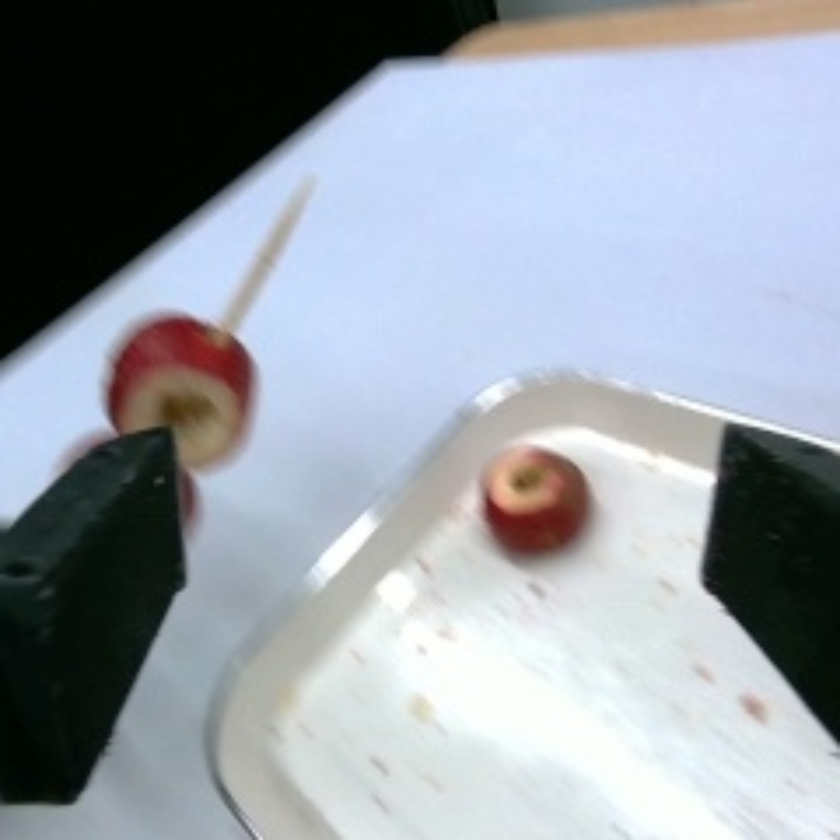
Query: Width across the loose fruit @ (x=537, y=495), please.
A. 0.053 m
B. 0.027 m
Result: B.
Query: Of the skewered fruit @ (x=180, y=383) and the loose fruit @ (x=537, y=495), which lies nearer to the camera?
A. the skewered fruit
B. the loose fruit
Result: A.
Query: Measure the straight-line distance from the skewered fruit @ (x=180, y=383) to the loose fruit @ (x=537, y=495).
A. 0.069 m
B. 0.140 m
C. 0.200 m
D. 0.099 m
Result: D.
